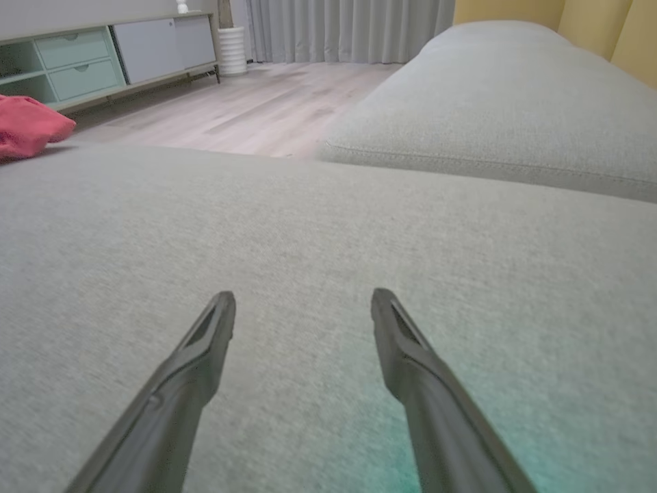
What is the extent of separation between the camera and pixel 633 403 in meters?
0.112

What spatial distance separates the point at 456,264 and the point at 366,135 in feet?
1.159

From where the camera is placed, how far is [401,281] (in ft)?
0.523

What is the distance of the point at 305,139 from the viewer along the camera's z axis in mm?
1562

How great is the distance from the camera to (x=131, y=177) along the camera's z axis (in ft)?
0.931

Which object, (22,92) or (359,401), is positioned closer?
(359,401)

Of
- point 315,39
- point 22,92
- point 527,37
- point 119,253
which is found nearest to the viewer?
point 119,253

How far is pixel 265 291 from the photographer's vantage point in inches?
6.05

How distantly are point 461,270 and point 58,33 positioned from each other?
2.341 m

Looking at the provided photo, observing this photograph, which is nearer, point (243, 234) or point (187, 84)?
point (243, 234)

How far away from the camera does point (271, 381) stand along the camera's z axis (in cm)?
11.6

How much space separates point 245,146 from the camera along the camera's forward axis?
4.975 feet

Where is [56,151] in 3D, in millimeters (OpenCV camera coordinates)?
(-329, -116, 385)

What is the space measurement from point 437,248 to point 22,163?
0.437 m

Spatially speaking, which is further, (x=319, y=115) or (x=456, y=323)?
(x=319, y=115)

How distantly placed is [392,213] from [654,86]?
3.146 ft

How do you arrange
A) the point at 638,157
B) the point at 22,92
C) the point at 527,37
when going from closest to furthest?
the point at 638,157
the point at 527,37
the point at 22,92

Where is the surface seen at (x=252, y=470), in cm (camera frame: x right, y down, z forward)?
(-2.2, 6.6, 9.3)

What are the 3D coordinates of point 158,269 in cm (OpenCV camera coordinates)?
(-8.9, 1.2, 16.9)

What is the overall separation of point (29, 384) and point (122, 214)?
0.133 meters

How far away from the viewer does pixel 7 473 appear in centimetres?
9.0

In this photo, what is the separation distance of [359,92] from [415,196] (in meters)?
2.270

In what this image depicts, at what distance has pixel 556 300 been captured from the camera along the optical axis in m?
0.151
